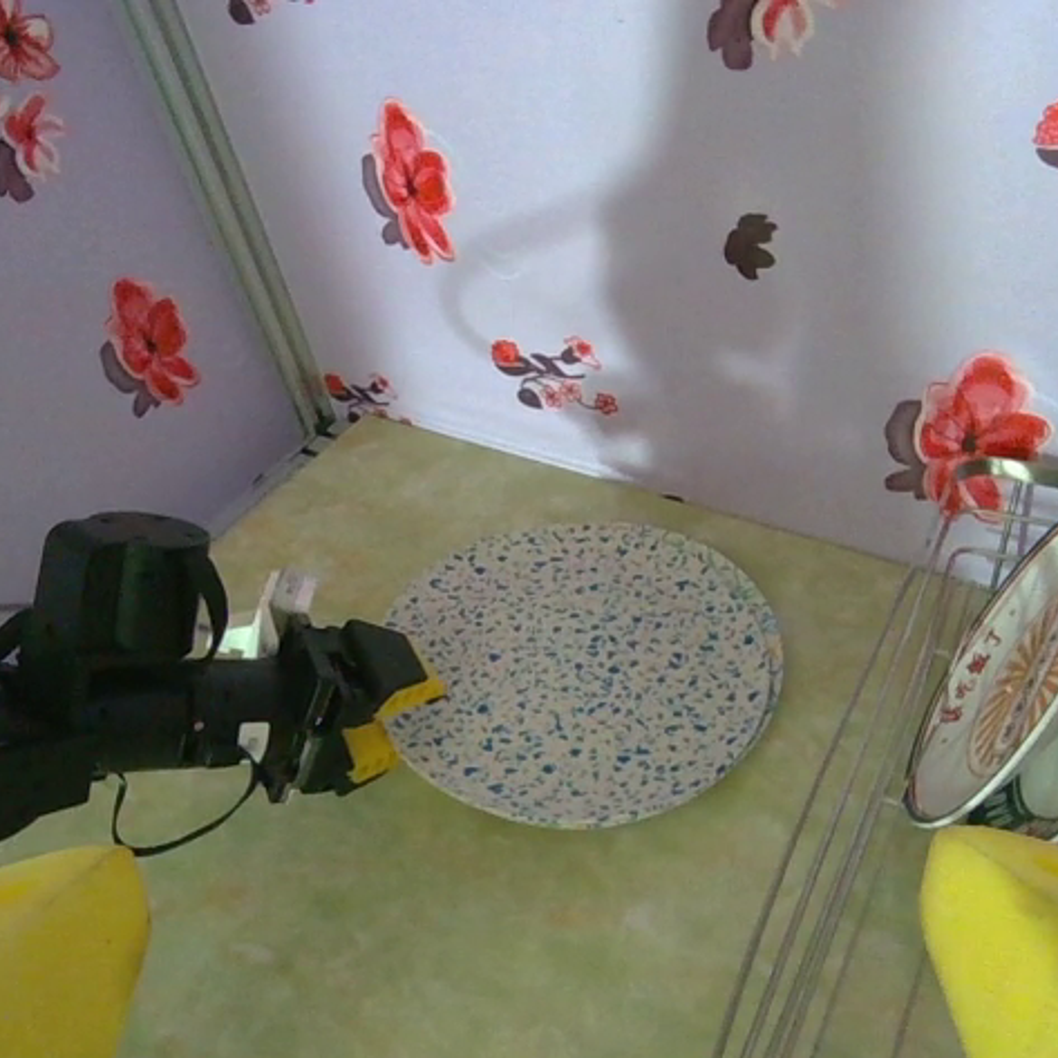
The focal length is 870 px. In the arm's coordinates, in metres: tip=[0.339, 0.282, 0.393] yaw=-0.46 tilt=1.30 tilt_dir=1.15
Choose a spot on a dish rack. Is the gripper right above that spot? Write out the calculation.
Dish rack: at (835, 989)
Spot straight below the gripper: below the image
Offset right in the image ≈ 0.085 m
Offset up in the image ≈ 0.129 m
Image right, in the arm's axes = (cos(yaw), sin(yaw)) = (cos(-0.46), sin(-0.46)) = (0.896, -0.444)
Image up, in the arm's axes = (-sin(yaw), cos(yaw)) = (0.444, 0.896)
Move = offset right × image right + offset up × image up = 0.085 × (0.896, -0.444) + 0.129 × (0.444, 0.896) = (0.133, 0.078) m
New position = tip + move = (0.339, 0.282) + (0.133, 0.078) = (0.472, 0.360) m
Distance to move = √(0.133² + 0.078²) = 0.154 m
Lined up (within 0.02 m)? 0.154 ≥ 0.02, so no
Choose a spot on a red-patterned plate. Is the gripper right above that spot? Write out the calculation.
Red-patterned plate: at (1025, 660)
Spot straight below the gripper: below the image
Offset right in the image ≈ 0.205 m
Offset up in the image ≈ 0.240 m
Image right, in the arm's axes = (cos(yaw), sin(yaw)) = (cos(-0.46), sin(-0.46)) = (0.896, -0.444)
Image up, in the arm's axes = (-sin(yaw), cos(yaw)) = (0.444, 0.896)
Move = offset right × image right + offset up × image up = 0.205 × (0.896, -0.444) + 0.240 × (0.444, 0.896) = (0.290, 0.124) m
New position = tip + move = (0.339, 0.282) + (0.290, 0.124) = (0.629, 0.406) m
Distance to move = √(0.290² + 0.124²) = 0.315 m
Lined up (within 0.02 m)? 0.315 ≥ 0.02, so no
